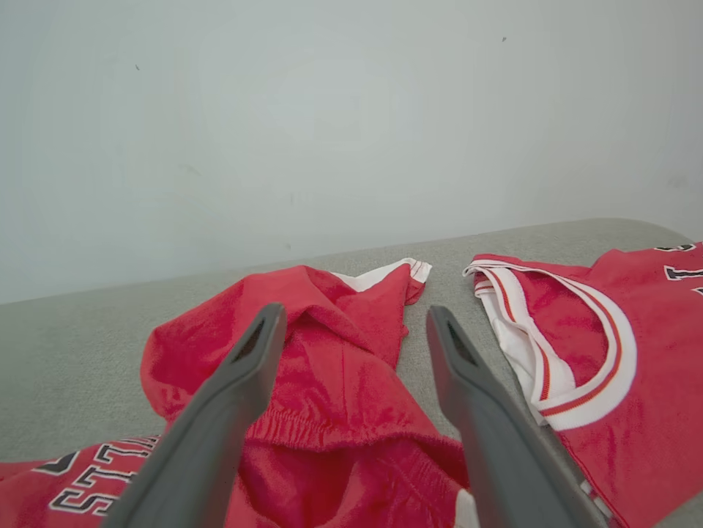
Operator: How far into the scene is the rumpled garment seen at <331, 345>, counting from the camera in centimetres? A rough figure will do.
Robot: roughly 20 centimeters
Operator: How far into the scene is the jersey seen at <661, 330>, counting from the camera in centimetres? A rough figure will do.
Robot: roughly 20 centimeters
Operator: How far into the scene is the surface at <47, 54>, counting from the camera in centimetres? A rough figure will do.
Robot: roughly 49 centimeters
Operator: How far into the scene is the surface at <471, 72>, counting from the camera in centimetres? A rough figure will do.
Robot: roughly 48 centimeters
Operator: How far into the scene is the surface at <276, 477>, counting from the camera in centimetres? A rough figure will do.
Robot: roughly 16 centimeters
